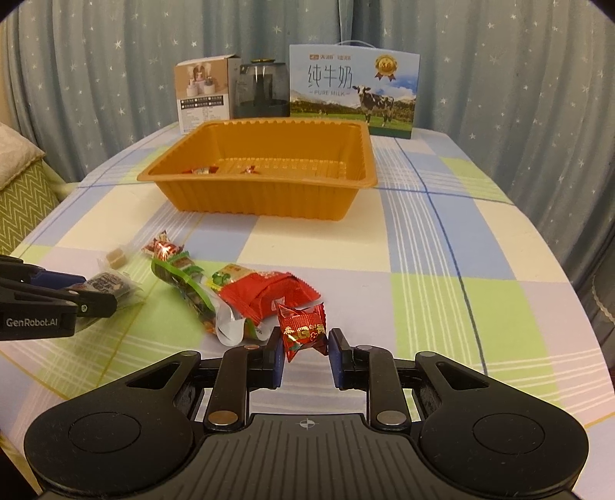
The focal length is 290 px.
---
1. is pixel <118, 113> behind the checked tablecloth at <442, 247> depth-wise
Yes.
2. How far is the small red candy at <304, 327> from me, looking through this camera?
Its depth is about 13.9 centimetres.
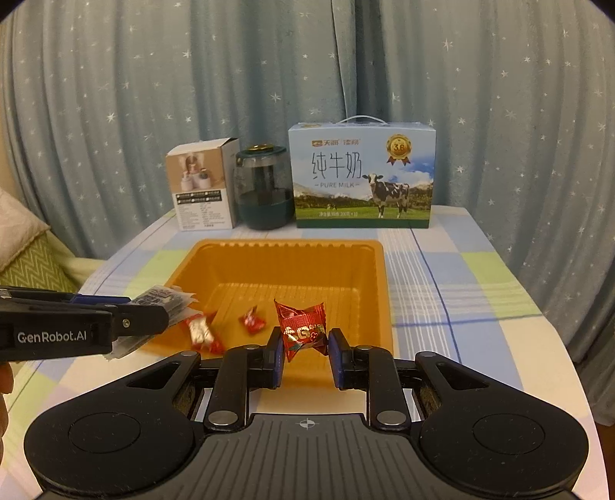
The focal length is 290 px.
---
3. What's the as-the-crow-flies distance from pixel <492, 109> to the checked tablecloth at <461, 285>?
Close to 51.7 centimetres.
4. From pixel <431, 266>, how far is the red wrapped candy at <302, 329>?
36.4 centimetres
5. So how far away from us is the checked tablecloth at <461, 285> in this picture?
39.4 centimetres, roughly.
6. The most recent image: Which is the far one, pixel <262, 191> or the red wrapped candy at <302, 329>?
Pixel <262, 191>, it's more distant.
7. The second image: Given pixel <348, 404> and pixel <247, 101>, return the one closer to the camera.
Pixel <348, 404> is nearer.
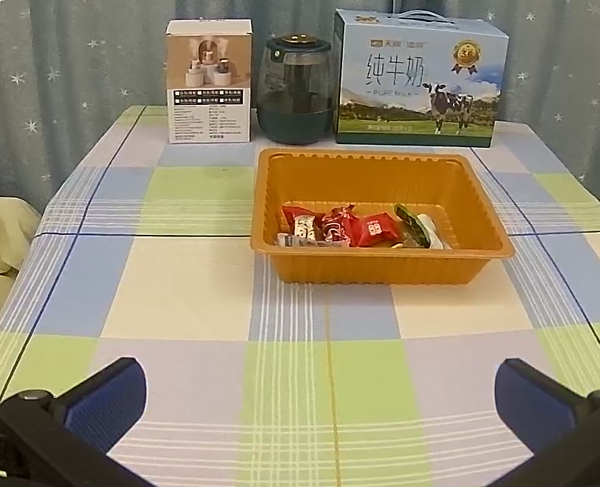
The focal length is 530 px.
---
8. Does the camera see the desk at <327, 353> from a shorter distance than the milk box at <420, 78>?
Yes.
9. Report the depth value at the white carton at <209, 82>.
Roughly 79.4 centimetres from the viewpoint.
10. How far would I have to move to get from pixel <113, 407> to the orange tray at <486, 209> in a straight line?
Estimated: 54.3 centimetres.
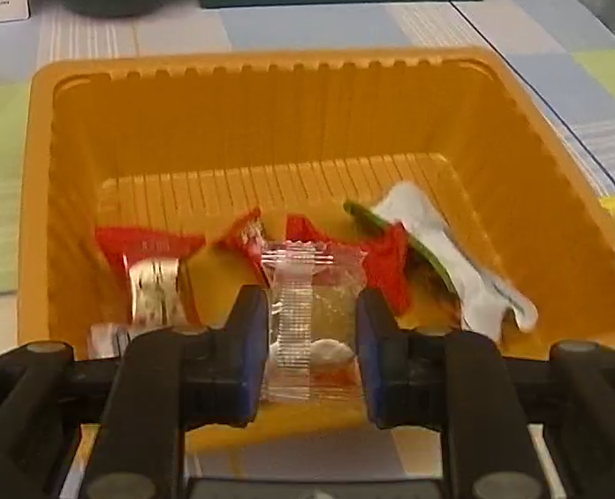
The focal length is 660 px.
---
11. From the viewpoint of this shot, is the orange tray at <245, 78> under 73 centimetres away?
Yes.
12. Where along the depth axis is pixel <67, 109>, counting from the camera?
Approximately 32.0 centimetres.
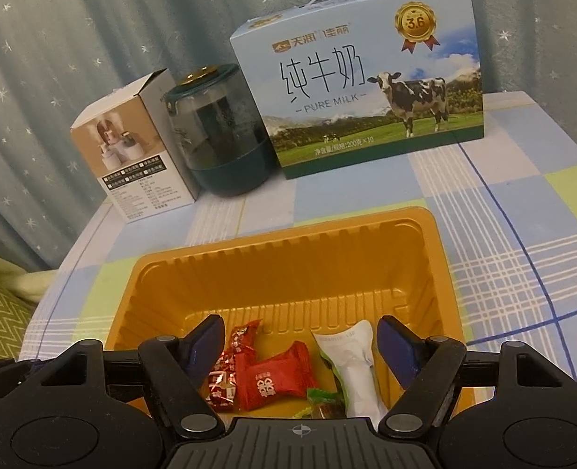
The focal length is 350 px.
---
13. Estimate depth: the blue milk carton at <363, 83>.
It's 36.5 centimetres away.
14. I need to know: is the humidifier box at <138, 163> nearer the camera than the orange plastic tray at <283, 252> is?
No.
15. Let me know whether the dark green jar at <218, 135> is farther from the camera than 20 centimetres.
Yes.
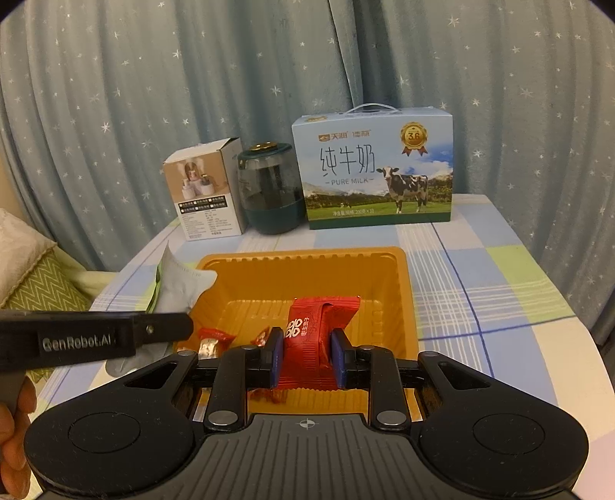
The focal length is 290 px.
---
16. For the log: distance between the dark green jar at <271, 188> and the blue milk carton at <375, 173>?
Around 18.3 centimetres.
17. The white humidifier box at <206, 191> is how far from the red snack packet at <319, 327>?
It's about 47.0 centimetres.
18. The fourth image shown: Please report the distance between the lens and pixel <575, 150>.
It's roughly 44.5 centimetres from the lens.
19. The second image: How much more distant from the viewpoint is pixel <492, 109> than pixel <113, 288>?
Pixel <492, 109> is farther by 10.0 centimetres.
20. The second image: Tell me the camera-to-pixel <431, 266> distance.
I'd say 43.9 centimetres.
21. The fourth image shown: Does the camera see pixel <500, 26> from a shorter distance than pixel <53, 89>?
No.
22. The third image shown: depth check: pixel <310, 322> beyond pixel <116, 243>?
No.
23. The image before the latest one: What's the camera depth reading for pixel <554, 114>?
Approximately 52.5 centimetres.
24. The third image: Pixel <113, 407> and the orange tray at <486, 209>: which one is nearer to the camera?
Pixel <113, 407>.
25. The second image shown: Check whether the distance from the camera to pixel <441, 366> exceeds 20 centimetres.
No.
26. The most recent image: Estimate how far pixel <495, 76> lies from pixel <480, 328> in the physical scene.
It's about 58.9 centimetres.
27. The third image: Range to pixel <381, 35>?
Estimated at 77.0 centimetres.
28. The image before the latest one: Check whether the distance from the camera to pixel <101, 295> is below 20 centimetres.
No.
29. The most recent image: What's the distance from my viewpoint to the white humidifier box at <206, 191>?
Estimated at 52.4 centimetres.
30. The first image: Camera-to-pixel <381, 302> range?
Roughly 23.5 centimetres.
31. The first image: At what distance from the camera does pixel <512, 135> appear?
Close to 68.3 centimetres.
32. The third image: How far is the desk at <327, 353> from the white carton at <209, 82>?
~49.4 centimetres
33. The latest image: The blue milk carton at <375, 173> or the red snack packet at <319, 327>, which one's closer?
The red snack packet.
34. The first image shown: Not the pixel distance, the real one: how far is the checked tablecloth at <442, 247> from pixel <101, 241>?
I'd say 41.3 centimetres.
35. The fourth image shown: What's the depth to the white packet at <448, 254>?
I'd say 32.9 centimetres.
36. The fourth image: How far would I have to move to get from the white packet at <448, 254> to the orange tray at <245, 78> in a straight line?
Close to 14.3 centimetres.
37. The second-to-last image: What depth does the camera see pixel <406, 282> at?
Maybe 26.6 centimetres.
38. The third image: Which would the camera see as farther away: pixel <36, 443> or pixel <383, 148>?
Pixel <383, 148> is more distant.
